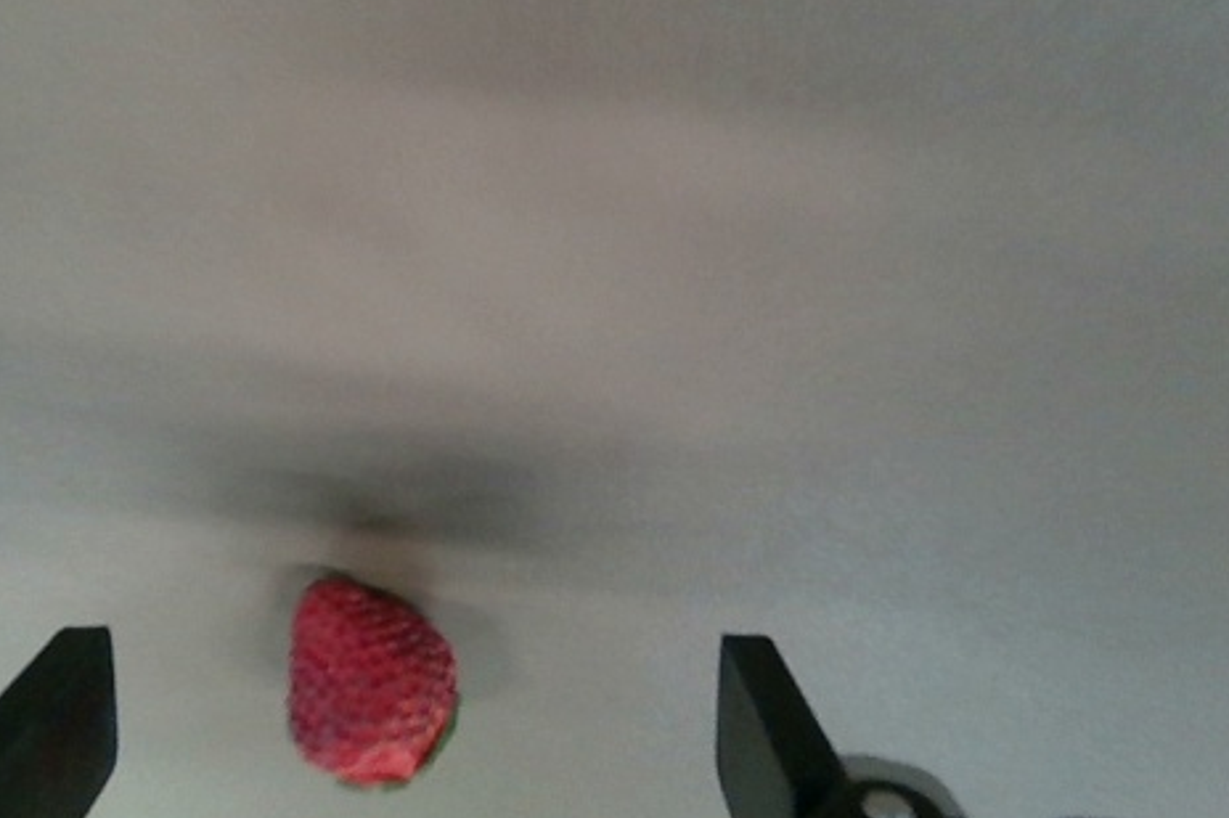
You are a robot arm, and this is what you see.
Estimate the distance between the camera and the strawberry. 7.2 inches
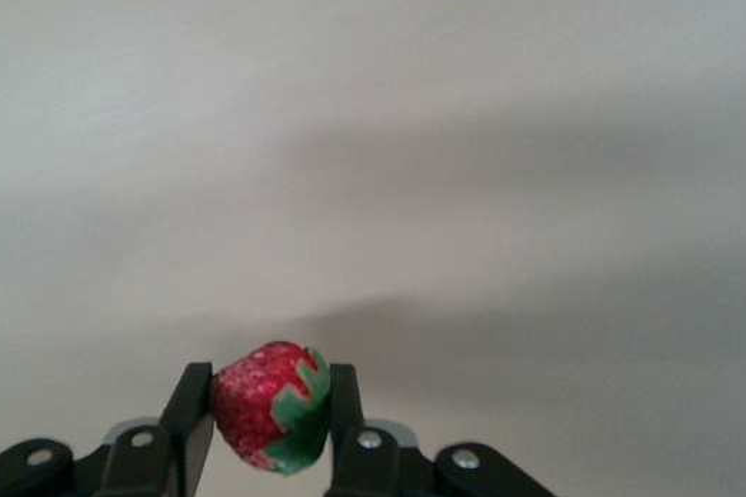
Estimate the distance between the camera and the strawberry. 5.2 inches
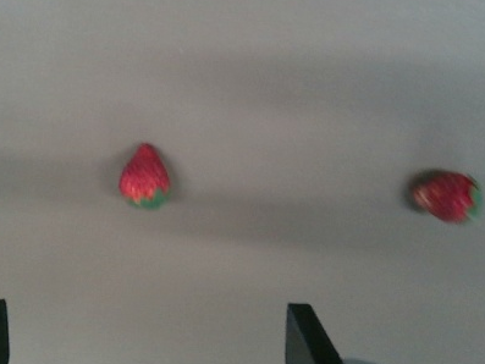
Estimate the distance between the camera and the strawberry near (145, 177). 11.0 inches
